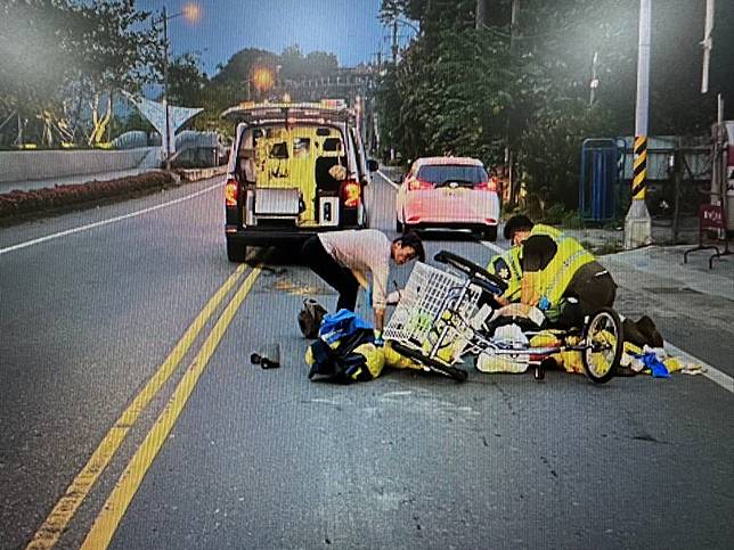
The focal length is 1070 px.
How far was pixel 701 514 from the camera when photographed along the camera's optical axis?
5039mm

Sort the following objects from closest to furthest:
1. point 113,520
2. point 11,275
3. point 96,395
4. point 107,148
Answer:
point 113,520 < point 96,395 < point 11,275 < point 107,148

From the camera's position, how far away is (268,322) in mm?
10141

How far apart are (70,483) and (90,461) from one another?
0.36 m

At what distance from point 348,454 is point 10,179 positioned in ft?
118

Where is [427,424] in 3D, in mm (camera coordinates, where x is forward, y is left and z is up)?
(6559, -375, -919)

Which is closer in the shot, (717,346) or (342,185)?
(717,346)

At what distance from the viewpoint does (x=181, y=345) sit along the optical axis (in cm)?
904

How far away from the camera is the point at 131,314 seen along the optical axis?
10.6 meters

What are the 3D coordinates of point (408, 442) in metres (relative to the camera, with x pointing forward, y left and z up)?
(6.16, -0.24, -0.97)

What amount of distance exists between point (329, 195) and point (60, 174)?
105ft

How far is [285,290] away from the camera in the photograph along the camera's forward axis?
12.4 m

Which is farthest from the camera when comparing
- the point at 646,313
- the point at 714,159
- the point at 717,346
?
the point at 714,159

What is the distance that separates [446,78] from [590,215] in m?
11.7

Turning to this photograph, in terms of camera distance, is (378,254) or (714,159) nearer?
(378,254)

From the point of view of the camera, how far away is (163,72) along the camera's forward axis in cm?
5741

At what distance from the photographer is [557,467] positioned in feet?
18.8

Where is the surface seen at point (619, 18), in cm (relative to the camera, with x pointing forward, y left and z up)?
(2502, -592, 602)

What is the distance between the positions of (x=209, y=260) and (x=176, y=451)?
9724 millimetres

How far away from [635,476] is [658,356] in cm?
278

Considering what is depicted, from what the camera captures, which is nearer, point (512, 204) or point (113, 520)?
point (113, 520)

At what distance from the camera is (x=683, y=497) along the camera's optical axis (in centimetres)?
528

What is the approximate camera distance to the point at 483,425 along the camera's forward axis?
655 centimetres
